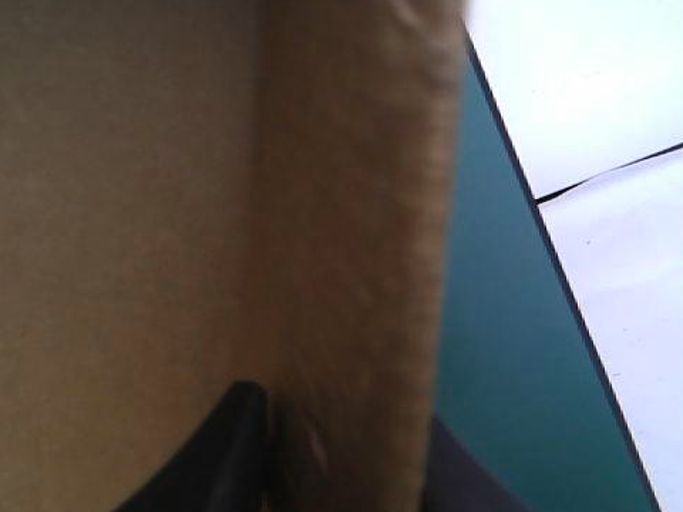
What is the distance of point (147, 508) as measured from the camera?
79 mm

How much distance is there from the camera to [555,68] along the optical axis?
0.969 feet

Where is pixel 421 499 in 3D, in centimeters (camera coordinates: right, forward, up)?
(1.0, 8.6, -2.9)

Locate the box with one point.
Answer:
(44,225)

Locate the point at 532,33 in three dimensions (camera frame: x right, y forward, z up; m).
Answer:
(0.078, 0.293, 0.092)

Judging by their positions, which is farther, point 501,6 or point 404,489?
point 501,6

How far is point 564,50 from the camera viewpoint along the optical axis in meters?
0.294

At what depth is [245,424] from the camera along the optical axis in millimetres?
101

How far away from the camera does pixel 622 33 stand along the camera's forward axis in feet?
0.970

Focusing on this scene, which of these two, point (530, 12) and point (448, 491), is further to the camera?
point (530, 12)

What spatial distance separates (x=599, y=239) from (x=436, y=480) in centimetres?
25.1

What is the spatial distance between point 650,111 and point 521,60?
0.059 metres

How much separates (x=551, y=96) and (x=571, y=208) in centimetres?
5.0

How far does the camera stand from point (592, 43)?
0.969ft

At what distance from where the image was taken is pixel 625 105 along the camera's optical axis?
300 mm

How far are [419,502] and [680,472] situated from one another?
11.33 inches

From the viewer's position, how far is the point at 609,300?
0.318 metres
